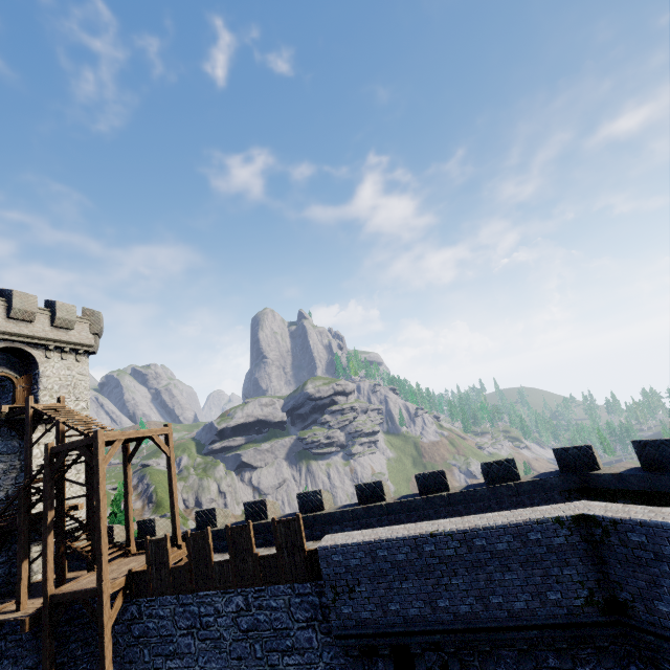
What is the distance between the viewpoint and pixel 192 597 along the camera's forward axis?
13000mm

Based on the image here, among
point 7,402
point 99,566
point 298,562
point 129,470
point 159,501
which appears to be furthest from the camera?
point 159,501

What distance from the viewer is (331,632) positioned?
11.3m

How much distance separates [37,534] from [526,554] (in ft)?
83.9

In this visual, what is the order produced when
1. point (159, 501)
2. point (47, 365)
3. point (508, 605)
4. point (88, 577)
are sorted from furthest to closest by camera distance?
point (159, 501)
point (47, 365)
point (88, 577)
point (508, 605)

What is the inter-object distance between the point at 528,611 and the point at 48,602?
699 inches

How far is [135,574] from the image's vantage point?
13.9 m

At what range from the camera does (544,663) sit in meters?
9.43

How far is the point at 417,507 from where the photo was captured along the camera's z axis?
567 inches

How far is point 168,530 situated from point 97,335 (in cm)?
1602

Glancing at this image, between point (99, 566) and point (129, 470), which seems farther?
point (129, 470)

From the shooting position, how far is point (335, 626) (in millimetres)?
10836

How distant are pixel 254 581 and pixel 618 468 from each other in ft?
46.2

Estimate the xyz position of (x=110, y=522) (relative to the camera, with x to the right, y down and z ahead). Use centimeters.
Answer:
(-1912, 1600, 2853)

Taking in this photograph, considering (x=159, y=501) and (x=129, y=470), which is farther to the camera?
(x=159, y=501)

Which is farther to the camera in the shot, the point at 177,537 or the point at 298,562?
the point at 177,537

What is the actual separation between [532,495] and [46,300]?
31.3 meters

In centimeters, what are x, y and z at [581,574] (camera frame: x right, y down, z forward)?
(673, 653, 915)

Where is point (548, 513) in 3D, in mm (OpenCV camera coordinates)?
(6250, 5237, 9828)

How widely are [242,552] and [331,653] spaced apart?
4414 mm

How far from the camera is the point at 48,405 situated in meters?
19.5

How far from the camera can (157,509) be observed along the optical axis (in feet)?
212

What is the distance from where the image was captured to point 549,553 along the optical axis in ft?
31.0
